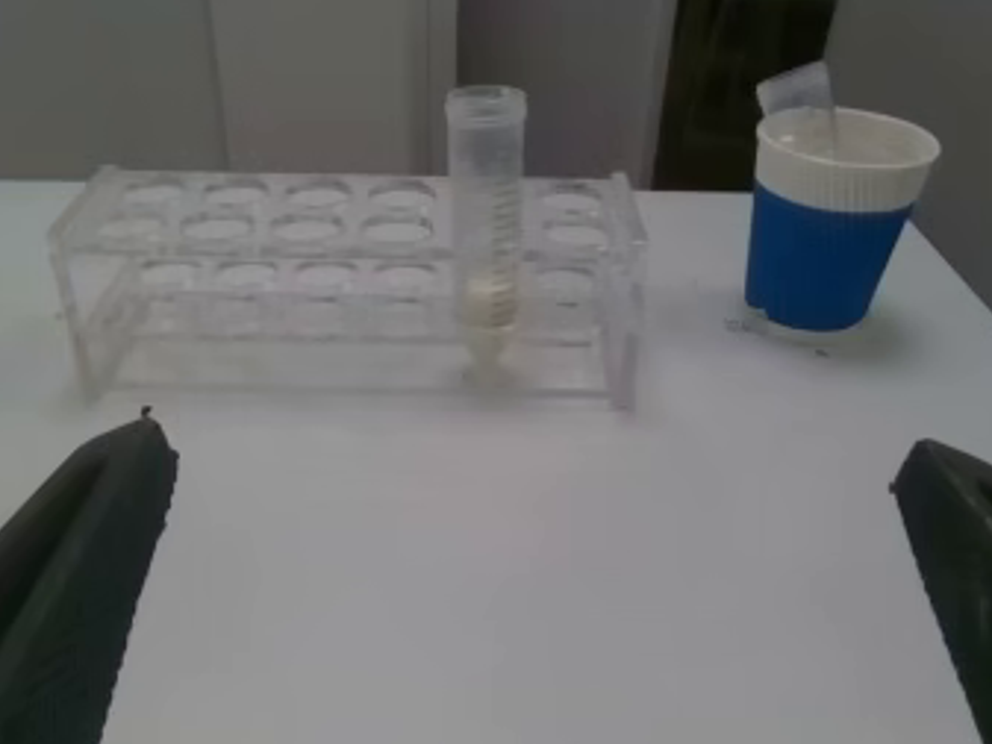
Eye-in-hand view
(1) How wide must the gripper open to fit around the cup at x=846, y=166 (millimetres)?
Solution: roughly 63 mm
